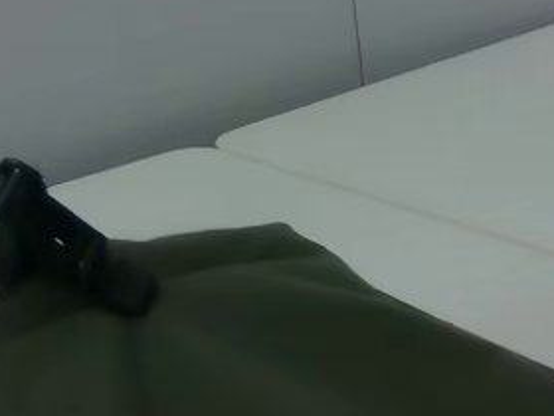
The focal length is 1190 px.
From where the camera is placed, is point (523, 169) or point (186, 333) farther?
point (523, 169)

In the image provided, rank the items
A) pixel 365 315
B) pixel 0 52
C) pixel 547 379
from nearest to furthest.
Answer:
1. pixel 547 379
2. pixel 365 315
3. pixel 0 52

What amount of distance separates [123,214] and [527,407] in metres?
0.359

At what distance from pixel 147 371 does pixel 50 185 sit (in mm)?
398

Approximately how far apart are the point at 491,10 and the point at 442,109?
23.0cm

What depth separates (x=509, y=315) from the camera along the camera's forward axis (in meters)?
0.550

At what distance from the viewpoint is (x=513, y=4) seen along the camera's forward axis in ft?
3.588

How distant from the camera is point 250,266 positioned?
625 mm

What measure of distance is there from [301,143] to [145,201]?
0.135 metres

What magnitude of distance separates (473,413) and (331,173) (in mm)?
332

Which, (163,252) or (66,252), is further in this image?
(163,252)

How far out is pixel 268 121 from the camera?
92.9cm

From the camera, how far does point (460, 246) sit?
0.636 m

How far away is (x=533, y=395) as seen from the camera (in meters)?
0.476

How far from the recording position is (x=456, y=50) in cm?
107.3

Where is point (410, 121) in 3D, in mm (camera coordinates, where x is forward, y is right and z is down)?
(874, 97, -63)

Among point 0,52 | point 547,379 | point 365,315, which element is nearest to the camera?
point 547,379

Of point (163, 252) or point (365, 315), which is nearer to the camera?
point (365, 315)

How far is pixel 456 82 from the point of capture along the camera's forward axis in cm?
95.9

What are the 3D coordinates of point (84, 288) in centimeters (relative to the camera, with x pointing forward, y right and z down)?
(58.7, -9.5, 4.0)

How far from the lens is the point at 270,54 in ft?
3.201

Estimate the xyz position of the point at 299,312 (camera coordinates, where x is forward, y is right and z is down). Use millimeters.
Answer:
(567, 11, 49)

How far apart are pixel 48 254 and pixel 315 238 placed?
0.544ft
